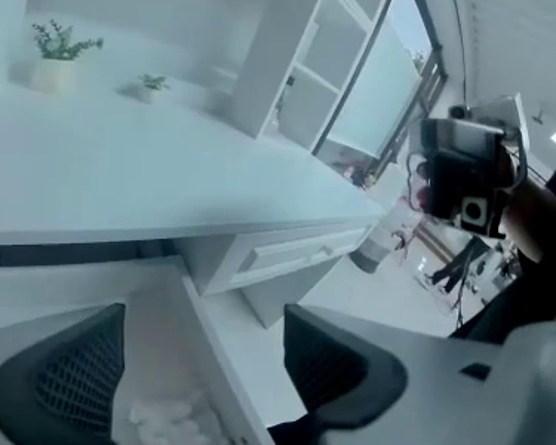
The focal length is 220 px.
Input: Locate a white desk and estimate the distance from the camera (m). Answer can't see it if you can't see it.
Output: column 114, row 180, 0.196 m
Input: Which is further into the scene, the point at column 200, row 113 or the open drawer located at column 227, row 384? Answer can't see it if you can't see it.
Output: The point at column 200, row 113.
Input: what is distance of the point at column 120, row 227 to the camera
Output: Approximately 0.157 m.
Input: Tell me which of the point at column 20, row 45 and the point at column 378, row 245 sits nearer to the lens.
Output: The point at column 20, row 45.
